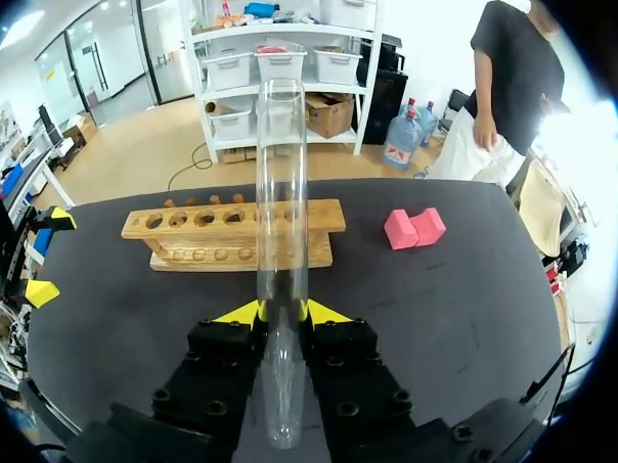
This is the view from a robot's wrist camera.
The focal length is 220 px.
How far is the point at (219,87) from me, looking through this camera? It's 103 centimeters away.
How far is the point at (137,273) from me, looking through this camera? It's 23 centimeters away.
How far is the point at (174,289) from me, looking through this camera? It's 23 centimeters away.
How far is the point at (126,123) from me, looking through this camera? It's 202 centimeters away.
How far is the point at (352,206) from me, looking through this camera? It's 33 centimeters away.
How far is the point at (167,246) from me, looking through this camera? It's 24 centimeters away.
